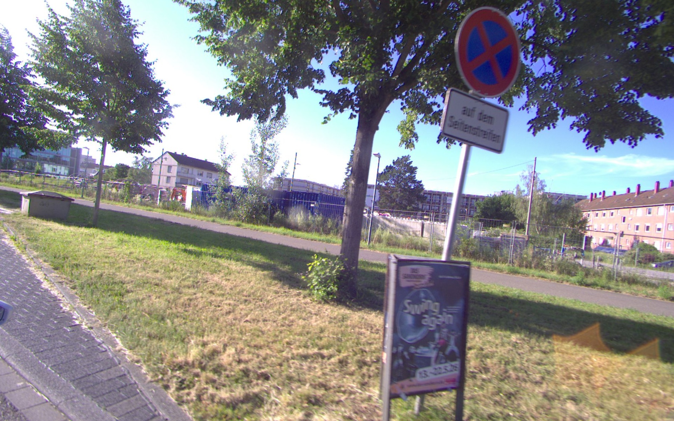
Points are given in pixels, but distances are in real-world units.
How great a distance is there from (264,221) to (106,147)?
11156mm

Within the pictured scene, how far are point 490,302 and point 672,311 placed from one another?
5994mm

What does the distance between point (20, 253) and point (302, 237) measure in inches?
495

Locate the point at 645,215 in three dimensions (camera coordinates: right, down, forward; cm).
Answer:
(5316, -66, 5995)

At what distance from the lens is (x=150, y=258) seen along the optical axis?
7.69m

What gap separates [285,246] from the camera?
1375 centimetres

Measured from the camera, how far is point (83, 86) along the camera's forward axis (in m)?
10.4

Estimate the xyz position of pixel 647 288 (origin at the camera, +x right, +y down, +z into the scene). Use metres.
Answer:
(11.13, 2.36, 12.48)

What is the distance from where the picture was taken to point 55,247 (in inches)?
288

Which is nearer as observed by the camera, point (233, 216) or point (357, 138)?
point (357, 138)

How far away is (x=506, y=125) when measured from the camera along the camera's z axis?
2518 millimetres

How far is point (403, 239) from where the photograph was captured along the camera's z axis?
17532 millimetres

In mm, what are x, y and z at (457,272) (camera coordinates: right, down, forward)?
(4238, 1802, 12353)

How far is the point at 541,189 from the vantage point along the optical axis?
5460cm

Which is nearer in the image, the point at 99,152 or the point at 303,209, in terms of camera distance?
the point at 99,152

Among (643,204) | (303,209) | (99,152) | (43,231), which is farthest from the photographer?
(643,204)

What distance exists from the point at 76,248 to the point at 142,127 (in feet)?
16.0

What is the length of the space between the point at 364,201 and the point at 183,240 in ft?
25.2

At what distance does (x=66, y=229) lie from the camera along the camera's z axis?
10108 mm

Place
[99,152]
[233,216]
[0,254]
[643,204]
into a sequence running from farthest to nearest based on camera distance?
[643,204]
[233,216]
[99,152]
[0,254]

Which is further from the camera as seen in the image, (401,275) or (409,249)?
(409,249)

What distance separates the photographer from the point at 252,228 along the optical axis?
20.5 m

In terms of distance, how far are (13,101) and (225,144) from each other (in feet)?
37.0
